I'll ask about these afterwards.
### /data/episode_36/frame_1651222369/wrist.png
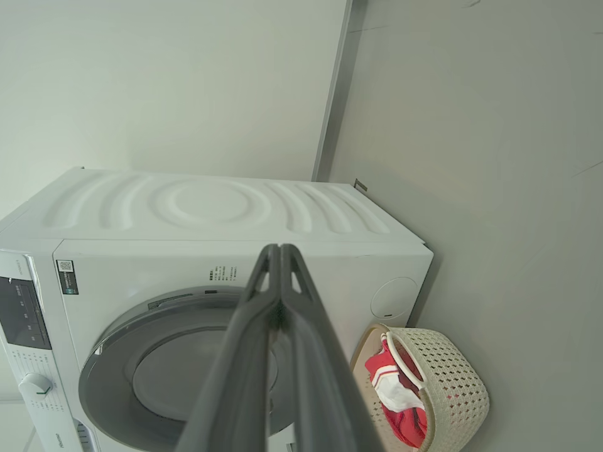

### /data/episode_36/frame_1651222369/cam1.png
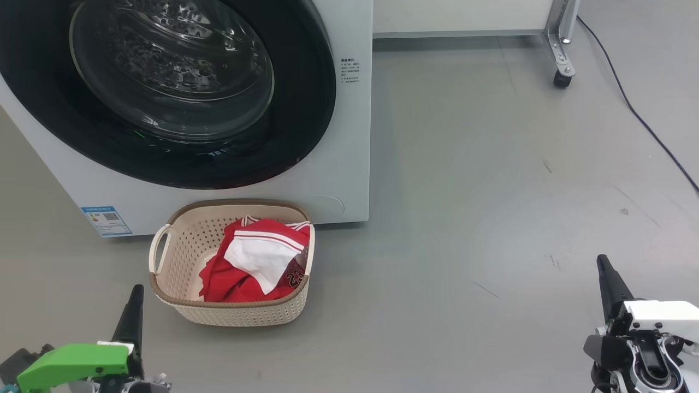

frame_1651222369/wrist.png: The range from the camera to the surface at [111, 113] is 69.1 centimeters.
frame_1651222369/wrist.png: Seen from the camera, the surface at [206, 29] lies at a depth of 69.5 centimeters.
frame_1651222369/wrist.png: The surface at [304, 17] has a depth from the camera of 76.2 centimeters.
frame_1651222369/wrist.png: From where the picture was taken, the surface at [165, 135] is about 73.7 centimeters away.
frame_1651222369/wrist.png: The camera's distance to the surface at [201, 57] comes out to 69.4 centimeters.
